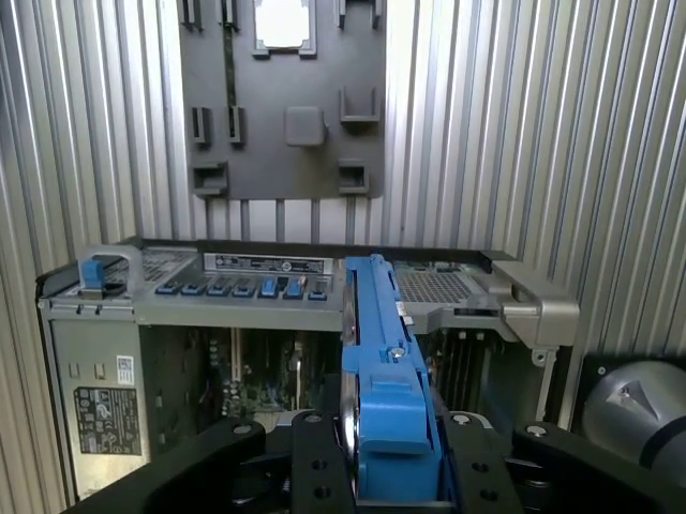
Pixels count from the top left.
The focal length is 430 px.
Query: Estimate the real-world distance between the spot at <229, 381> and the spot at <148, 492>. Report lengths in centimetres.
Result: approx 44.1 centimetres
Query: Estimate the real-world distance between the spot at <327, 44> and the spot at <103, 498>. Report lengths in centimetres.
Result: approx 44.0 centimetres
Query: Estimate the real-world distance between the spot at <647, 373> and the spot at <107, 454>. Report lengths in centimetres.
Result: approx 59.5 centimetres
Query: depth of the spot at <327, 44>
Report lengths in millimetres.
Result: Its depth is about 428 millimetres.
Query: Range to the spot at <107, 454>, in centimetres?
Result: 35.5 centimetres.
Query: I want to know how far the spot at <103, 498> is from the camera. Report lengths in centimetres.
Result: Roughly 8.0 centimetres from the viewpoint.
